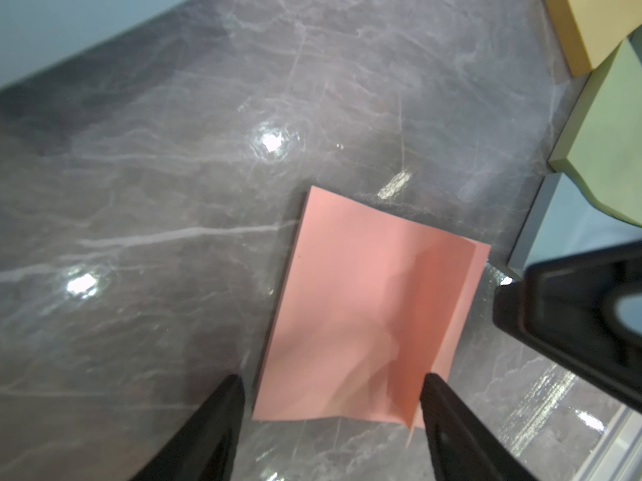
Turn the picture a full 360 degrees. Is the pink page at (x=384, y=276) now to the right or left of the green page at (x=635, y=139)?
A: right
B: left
B: left
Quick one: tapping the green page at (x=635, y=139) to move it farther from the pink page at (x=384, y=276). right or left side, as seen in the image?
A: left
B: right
A: left
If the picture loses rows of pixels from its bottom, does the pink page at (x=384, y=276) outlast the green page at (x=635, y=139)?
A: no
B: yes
A: no
